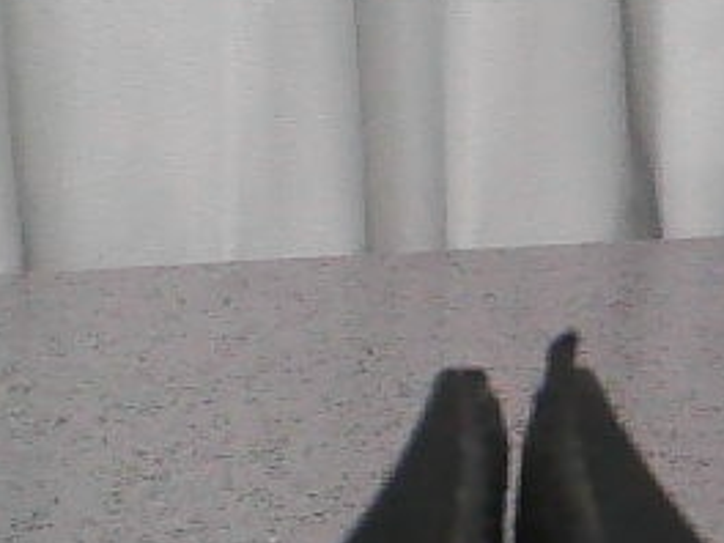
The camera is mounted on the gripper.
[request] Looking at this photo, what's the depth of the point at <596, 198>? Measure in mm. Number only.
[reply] 692
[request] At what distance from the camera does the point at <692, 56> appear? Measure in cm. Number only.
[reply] 66.6
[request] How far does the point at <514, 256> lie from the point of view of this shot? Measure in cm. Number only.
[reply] 67.4
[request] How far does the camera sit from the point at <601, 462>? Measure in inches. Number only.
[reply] 3.7
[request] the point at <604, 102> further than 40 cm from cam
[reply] yes
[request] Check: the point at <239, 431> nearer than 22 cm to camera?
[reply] no
